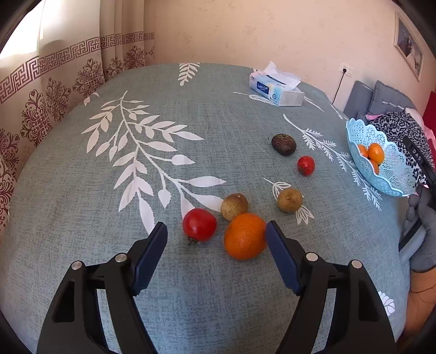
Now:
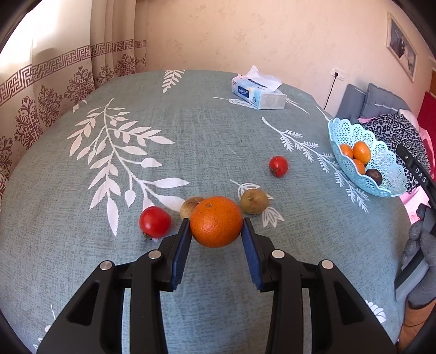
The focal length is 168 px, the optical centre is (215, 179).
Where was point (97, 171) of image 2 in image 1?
[121, 169]
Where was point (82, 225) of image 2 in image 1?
[112, 229]
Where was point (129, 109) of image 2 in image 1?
[148, 102]
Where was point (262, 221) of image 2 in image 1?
[296, 219]
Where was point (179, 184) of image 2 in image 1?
[215, 183]
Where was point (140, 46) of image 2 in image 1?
[148, 38]
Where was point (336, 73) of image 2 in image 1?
[345, 70]
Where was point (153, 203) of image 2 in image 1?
[191, 203]
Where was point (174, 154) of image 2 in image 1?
[205, 151]
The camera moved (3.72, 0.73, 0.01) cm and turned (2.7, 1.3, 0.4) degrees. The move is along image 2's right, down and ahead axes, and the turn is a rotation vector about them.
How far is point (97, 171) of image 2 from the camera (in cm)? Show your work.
Match in image 1: (121, 169)
Lens distortion: too large to triangulate
Depth ≈ 18.4 cm
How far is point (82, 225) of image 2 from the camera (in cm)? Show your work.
Match in image 1: (112, 229)
Lens distortion: too large to triangulate
Depth ≈ 13.1 cm
